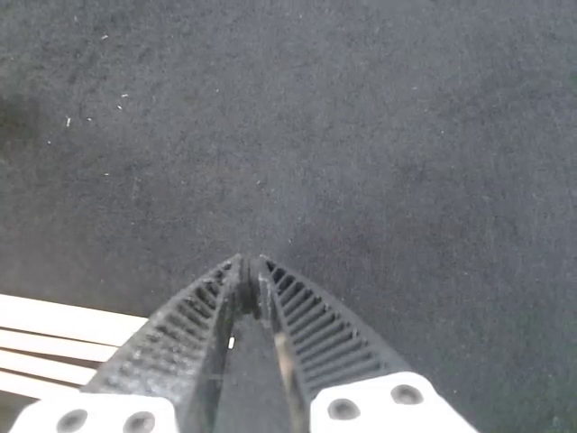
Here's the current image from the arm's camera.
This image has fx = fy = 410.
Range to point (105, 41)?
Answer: Around 18.2 cm.
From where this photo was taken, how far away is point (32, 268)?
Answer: Around 16.2 cm.
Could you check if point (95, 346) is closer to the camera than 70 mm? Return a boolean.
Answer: False
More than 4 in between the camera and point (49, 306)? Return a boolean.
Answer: True
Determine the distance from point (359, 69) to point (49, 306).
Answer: Around 15.9 cm.
